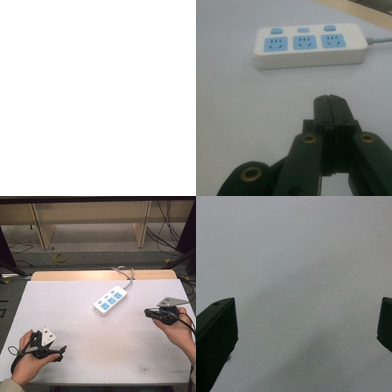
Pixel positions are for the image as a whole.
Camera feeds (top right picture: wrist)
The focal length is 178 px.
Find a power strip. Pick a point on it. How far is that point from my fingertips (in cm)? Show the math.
Where the fingertips would meet: at (326, 108), depth ≈ 11.2 cm
Power strip: at (311, 44), depth ≈ 25.7 cm
Ahead = object depth - fingertip depth = 25.7 - 11.2 = 14.5 cm
Right of the fingertips ≈ -1.0 cm
Down from the fingertips ≈ -8.4 cm
Distance = sqrt(ahead^2 + right^2 + down^2) = sqrt(14.5^2 + (-1.0)^2 + (-8.4)^2) = 16.8 cm
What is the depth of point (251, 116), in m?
0.22
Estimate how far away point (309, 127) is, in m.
0.09
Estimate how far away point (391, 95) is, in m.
0.24
